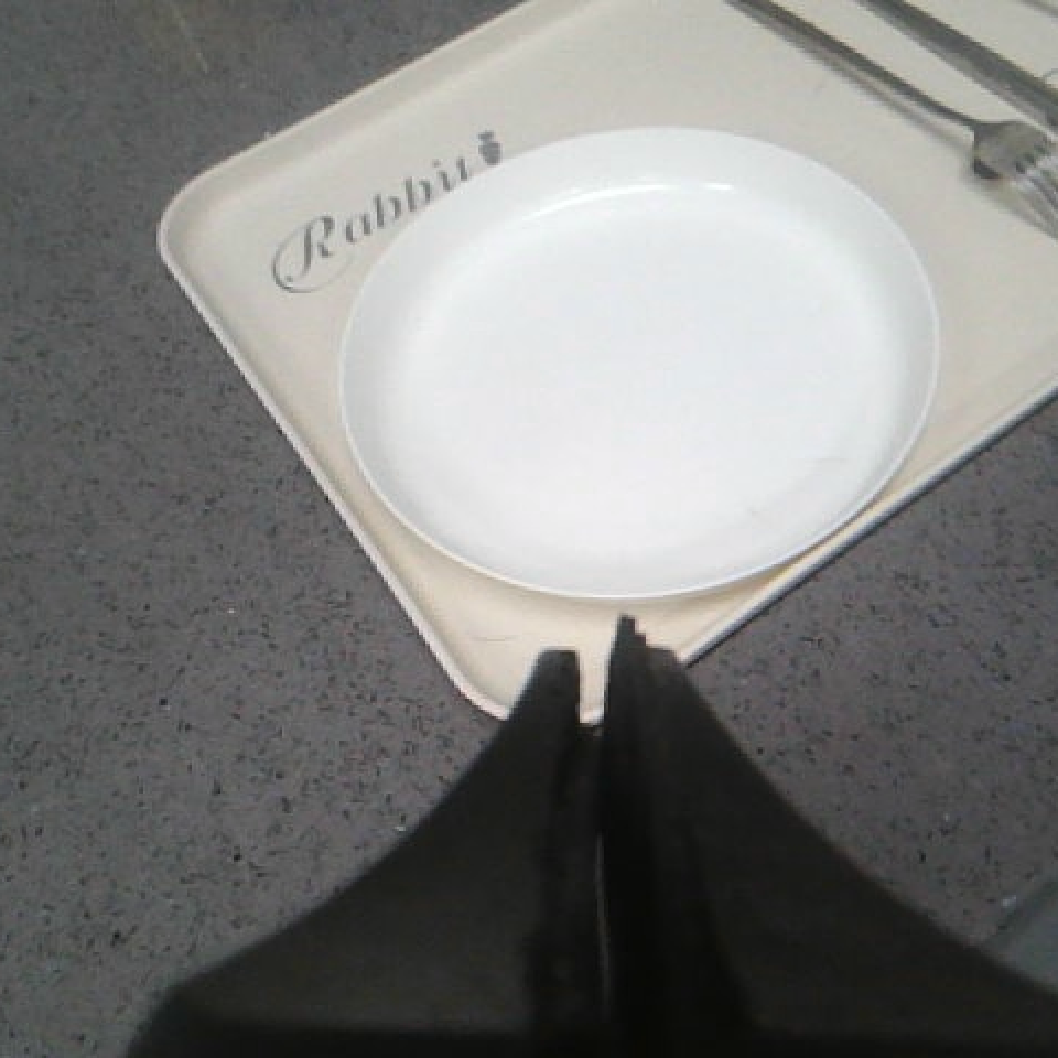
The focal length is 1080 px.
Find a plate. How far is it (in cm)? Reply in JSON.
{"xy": [642, 358], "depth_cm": 35.1}
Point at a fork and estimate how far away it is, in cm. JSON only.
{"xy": [1015, 153], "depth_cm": 36.9}
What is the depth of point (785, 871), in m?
0.074
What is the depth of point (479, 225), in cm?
38.0
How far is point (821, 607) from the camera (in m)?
0.302
